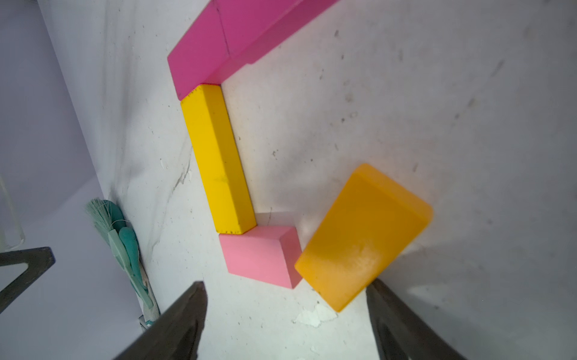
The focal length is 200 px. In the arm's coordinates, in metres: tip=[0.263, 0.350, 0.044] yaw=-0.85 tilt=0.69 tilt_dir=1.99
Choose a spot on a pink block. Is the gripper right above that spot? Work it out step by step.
Pink block: at (262, 258)
Going straight down, the gripper lands at: (303, 273)
Error right in the image ~ -0.029 m
Error up in the image ~ -0.004 m
Image right, in the arm's axes = (cos(yaw), sin(yaw)) = (cos(-0.85), sin(-0.85)) = (0.660, -0.751)
Image up, in the arm's axes = (-sin(yaw), cos(yaw)) = (0.751, 0.660)
Move = error right * image right + error up * image up = -0.029 * (0.660, -0.751) + (-0.004) * (0.751, 0.660) = (-0.022, 0.019) m
Goal = tip + move = (0.263, 0.350) + (-0.022, 0.019) = (0.241, 0.369) m
Length of the move = sqrt((-0.022)**2 + 0.019**2) = 0.029 m
Lined up (within 0.02 m)? 0.029 >= 0.02, so no
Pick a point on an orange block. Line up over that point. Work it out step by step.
Orange block: at (364, 237)
Going straight down, the gripper lands at: (303, 273)
Error right in the image ~ 0.028 m
Error up in the image ~ 0.031 m
Image right, in the arm's axes = (cos(yaw), sin(yaw)) = (cos(-0.85), sin(-0.85)) = (0.660, -0.751)
Image up, in the arm's axes = (-sin(yaw), cos(yaw)) = (0.751, 0.660)
Move = error right * image right + error up * image up = 0.028 * (0.660, -0.751) + 0.031 * (0.751, 0.660) = (0.042, -0.001) m
Goal = tip + move = (0.263, 0.350) + (0.042, -0.001) = (0.305, 0.349) m
Length of the move = sqrt(0.042**2 + (-0.001)**2) = 0.042 m
Already lined up (within 0.02 m)? 0.042 >= 0.02, so no
